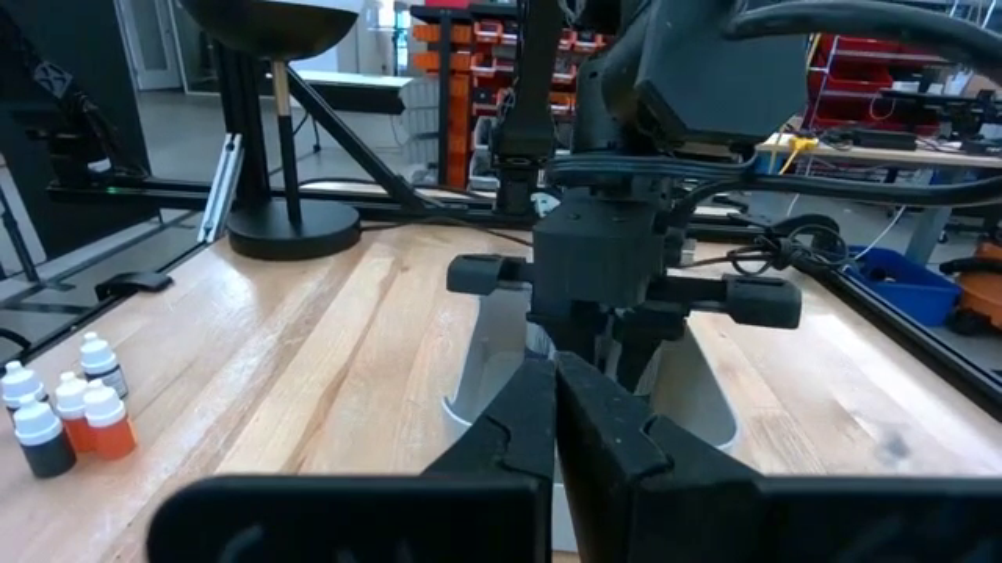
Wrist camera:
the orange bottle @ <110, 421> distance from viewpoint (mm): 286
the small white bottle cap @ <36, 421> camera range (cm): 27.0
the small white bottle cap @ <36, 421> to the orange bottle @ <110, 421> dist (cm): 3.1
